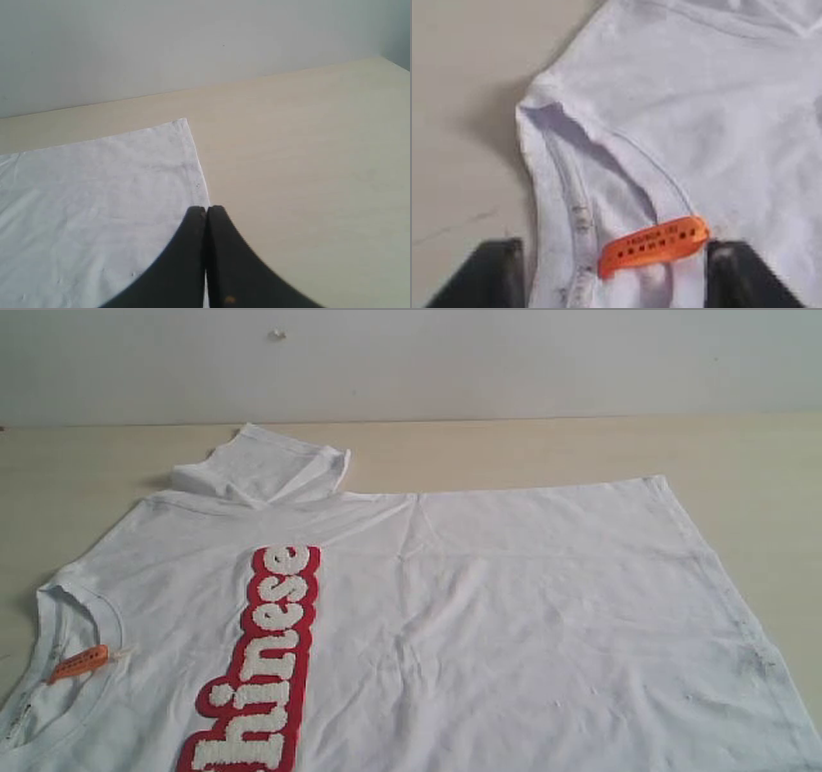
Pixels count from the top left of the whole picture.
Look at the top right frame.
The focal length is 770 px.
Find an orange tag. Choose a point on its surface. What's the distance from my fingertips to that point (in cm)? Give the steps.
Where the fingertips would meet: pixel (622, 295), depth ≈ 12.0 cm
Orange tag: pixel (654, 245), depth ≈ 33.6 cm
Forward = object depth - fingertip depth = 33.6 - 12.0 = 21.6 cm
Right of the fingertips ≈ 1.7 cm
Down from the fingertips ≈ 3.6 cm
Straight-line distance = sqrt(forward^2 + right^2 + down^2) = sqrt(21.6^2 + 1.7^2 + 3.6^2) = 22.0 cm
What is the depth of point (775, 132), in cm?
43.9
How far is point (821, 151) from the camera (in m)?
0.430
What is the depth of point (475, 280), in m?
0.100
